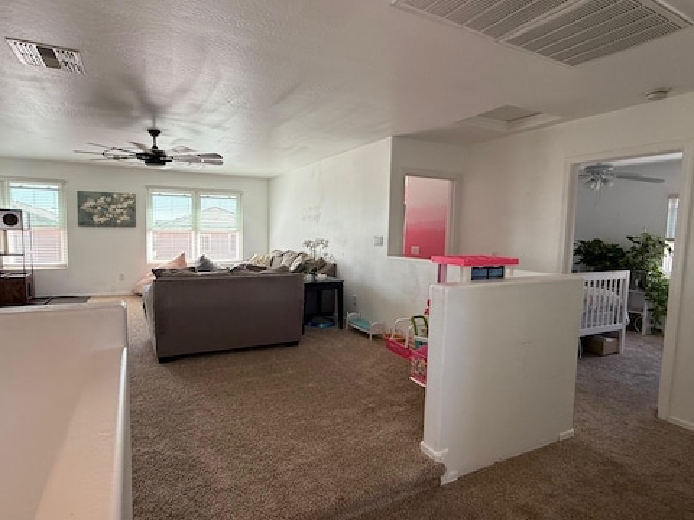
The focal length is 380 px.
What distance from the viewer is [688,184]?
9.75 feet

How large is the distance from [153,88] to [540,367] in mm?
3372

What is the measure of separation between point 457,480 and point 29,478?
6.49ft

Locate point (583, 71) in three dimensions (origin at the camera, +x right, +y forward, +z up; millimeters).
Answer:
(1532, 2659, 1241)

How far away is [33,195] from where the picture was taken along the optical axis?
5.80m

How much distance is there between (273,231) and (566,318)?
5963 millimetres

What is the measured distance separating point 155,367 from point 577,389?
3.72m

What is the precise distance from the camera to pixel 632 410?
3.12 m

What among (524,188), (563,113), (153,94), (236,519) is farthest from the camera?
(524,188)

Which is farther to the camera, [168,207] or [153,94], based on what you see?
[168,207]

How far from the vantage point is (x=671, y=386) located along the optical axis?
303 centimetres

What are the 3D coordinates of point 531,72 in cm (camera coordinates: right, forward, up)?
(122, 267, 126)

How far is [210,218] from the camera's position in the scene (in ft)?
24.1

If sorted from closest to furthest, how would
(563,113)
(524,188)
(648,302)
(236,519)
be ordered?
(236,519) → (563,113) → (524,188) → (648,302)

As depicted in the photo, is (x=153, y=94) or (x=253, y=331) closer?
(x=153, y=94)

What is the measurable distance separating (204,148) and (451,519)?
15.8ft

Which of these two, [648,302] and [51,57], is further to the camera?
[648,302]

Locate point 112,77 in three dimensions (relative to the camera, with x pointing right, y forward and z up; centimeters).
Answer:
(-170, 256, 132)

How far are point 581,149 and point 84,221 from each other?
717 cm

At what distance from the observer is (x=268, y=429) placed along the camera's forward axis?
2.34 meters

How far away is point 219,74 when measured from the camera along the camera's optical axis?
2562mm

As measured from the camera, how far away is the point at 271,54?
228 cm

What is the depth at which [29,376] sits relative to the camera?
124 centimetres
